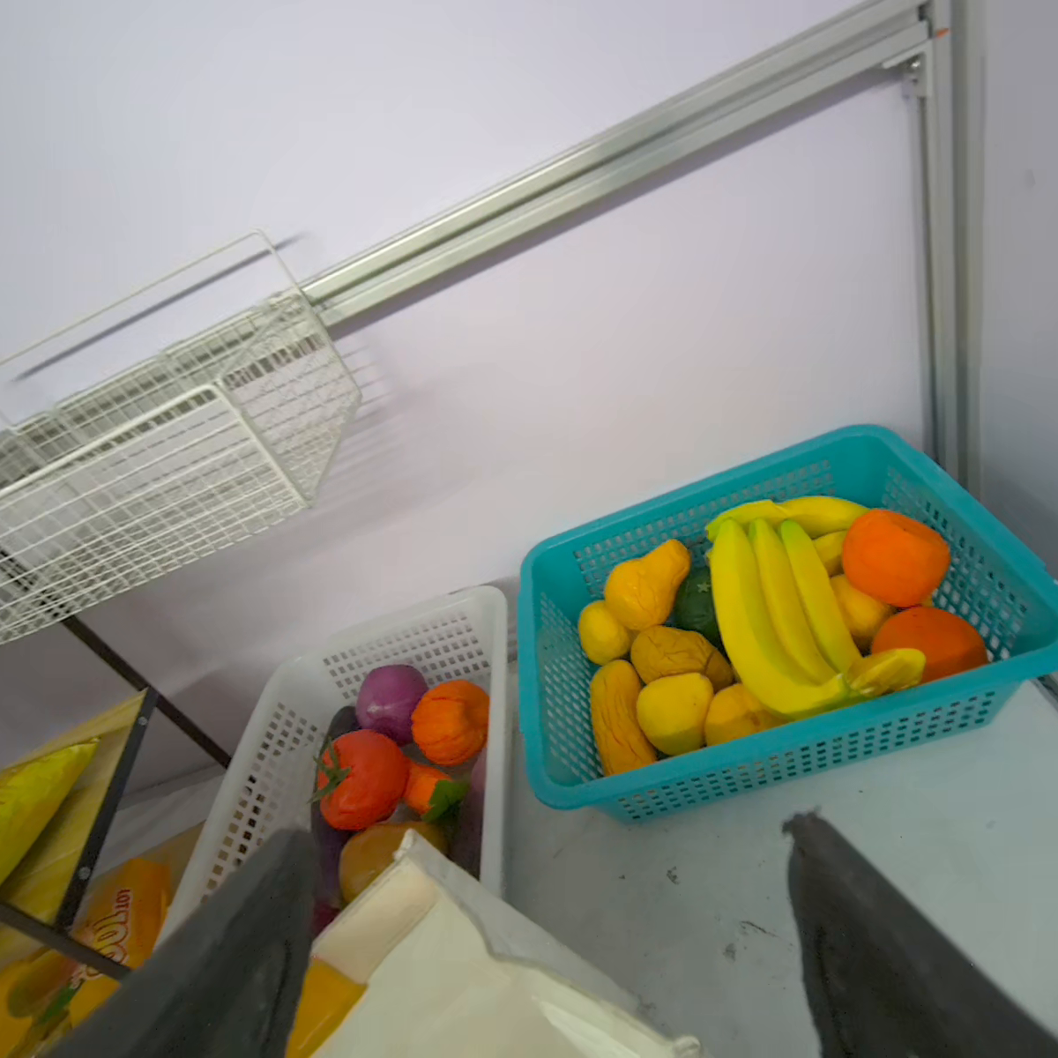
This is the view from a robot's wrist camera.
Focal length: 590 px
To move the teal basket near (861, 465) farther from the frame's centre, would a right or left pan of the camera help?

Left

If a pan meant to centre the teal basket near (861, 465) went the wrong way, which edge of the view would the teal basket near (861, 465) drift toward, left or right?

Right

